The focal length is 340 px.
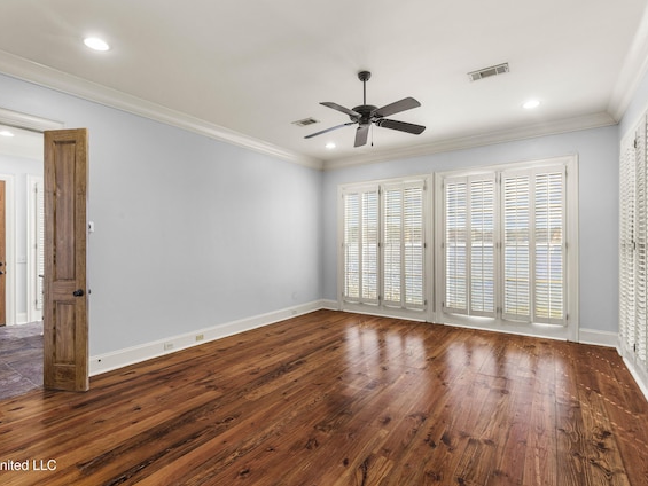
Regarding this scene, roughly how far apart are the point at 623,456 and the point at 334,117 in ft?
13.3

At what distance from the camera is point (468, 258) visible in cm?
518

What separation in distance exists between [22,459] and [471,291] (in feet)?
16.8

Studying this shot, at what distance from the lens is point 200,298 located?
14.9 ft

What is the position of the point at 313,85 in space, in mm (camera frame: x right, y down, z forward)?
(-104, -1597, 3484)

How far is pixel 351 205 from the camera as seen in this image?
646cm

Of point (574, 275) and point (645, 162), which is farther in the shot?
point (574, 275)

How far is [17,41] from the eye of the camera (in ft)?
8.90

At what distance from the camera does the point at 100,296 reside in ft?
11.6

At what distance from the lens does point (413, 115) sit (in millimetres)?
4287

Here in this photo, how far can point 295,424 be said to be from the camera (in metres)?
2.49

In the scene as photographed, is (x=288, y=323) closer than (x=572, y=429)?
No

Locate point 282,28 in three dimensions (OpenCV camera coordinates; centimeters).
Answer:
(-31, -161, 257)

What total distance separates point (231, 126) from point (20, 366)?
3.66m

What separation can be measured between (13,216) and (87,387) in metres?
4.26

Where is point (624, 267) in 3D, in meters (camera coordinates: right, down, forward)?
(3.16, 0.26, 3.61)

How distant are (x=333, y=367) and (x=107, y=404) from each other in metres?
2.04

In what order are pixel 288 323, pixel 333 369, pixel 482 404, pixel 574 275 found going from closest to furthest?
pixel 482 404 → pixel 333 369 → pixel 574 275 → pixel 288 323

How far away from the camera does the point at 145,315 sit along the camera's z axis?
3910mm

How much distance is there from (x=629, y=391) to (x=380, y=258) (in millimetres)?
3668

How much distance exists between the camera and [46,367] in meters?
3.16

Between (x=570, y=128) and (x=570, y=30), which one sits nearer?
(x=570, y=30)

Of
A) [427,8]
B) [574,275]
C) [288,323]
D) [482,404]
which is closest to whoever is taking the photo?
[427,8]
